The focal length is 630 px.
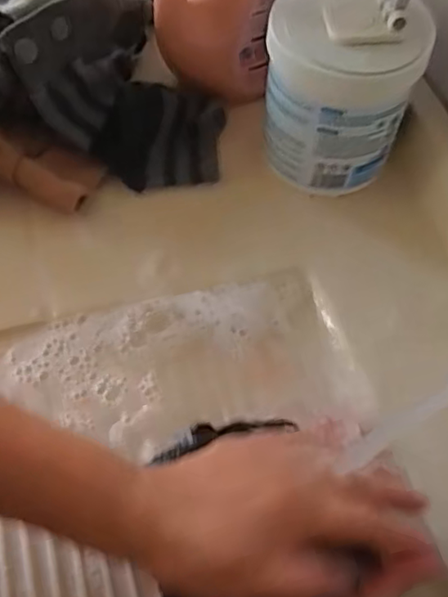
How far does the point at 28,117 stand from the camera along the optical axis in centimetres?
51.6

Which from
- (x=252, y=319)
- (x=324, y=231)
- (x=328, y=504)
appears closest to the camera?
(x=328, y=504)

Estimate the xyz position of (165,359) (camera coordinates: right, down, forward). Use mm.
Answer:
(-41, 43, 442)

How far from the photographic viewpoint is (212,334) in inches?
17.78

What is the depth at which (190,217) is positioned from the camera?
503 mm

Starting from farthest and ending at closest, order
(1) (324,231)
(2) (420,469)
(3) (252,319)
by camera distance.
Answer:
1. (1) (324,231)
2. (3) (252,319)
3. (2) (420,469)

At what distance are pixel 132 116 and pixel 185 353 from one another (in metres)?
0.206

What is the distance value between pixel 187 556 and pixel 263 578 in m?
0.037

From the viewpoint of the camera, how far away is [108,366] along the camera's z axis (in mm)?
436

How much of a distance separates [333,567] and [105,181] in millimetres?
339

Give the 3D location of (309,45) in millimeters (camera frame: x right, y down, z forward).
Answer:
(57, -170, 431)

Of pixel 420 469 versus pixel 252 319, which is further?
pixel 252 319

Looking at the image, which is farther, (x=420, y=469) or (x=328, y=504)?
(x=420, y=469)

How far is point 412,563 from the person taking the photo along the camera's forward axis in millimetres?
319

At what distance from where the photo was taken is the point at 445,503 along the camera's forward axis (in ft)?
1.337

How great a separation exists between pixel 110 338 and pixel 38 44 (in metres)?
0.219

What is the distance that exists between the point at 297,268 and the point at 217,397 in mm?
128

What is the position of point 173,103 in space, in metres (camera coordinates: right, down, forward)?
(-0.042, -0.161, 0.527)

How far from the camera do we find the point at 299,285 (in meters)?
0.484

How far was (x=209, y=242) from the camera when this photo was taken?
49.3 cm

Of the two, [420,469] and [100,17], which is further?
[100,17]

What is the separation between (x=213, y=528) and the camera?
29.8cm

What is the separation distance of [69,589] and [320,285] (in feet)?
0.903
